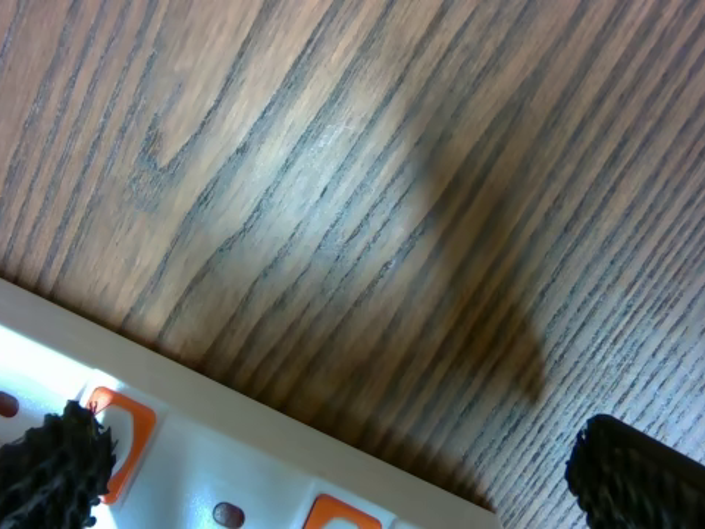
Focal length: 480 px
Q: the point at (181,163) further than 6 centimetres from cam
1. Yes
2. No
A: 1.
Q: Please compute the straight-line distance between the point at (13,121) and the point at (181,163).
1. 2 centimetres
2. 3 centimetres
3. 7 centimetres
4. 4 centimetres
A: 4.
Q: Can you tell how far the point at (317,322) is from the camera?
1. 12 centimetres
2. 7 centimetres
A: 1.
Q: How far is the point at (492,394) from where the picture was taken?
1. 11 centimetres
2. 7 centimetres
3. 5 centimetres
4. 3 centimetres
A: 1.
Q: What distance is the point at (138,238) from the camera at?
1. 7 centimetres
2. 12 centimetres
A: 2.
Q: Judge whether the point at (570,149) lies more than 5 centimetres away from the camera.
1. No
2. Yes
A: 2.
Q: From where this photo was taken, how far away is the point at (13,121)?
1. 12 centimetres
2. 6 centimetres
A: 1.
